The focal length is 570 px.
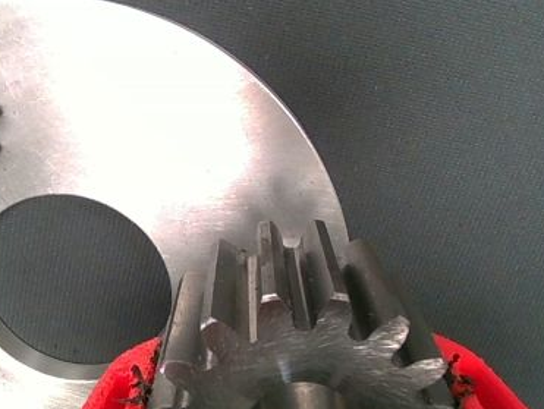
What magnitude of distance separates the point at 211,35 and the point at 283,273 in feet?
0.219

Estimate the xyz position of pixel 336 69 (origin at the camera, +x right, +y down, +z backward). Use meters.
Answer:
(0.014, -0.030, -0.128)

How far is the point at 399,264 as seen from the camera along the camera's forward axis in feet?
0.467

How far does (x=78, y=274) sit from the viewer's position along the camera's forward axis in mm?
140

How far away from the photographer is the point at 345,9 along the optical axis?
0.124 m

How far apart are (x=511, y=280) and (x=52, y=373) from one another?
0.120m

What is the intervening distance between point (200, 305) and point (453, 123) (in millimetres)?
79

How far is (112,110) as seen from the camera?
0.396 feet

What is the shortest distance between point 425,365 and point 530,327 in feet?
0.295

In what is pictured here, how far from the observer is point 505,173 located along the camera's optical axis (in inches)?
5.37

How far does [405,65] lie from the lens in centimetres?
12.8

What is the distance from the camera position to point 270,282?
0.074 meters

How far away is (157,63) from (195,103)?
11mm

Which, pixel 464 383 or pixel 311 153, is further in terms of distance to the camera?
pixel 311 153

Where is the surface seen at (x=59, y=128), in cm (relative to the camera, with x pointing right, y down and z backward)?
(-4.7, -1.7, -12.2)

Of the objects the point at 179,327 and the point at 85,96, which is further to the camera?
the point at 85,96

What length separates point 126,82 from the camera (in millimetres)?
119

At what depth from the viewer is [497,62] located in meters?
0.129

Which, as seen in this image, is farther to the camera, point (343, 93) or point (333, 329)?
point (343, 93)

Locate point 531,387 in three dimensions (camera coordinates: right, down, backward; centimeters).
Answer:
(7.0, 5.0, -15.4)

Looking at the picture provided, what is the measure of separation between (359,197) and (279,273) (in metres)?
0.063
